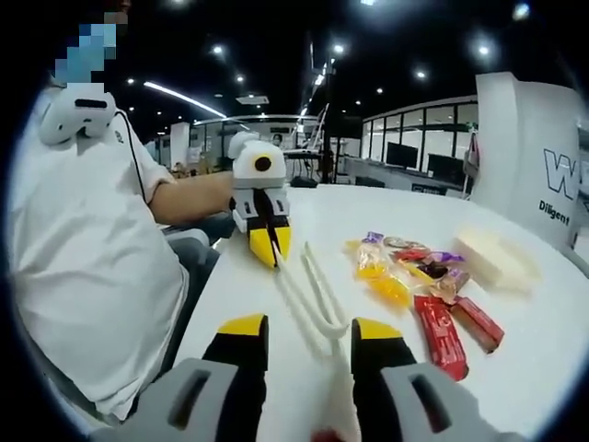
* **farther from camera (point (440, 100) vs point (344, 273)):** Point (440, 100).
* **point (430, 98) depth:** 2.8 meters.
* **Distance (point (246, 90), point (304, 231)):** 5.1 meters.
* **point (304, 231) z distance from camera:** 0.3 meters.
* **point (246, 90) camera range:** 3.8 meters.
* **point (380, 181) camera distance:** 2.6 meters.
